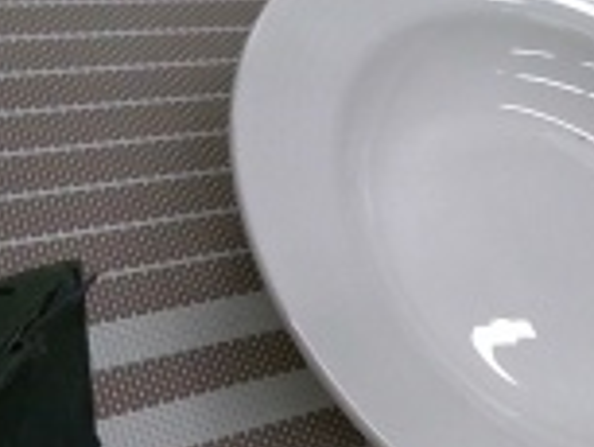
Input: Please tell me the depth of pixel (429, 250) as seen from the camera.
Output: 0.236m
Input: how far is it pixel (265, 231) to the plate @ (553, 207)
Output: 0.118m
Input: Estimate depth: pixel (223, 371).
Output: 0.201m
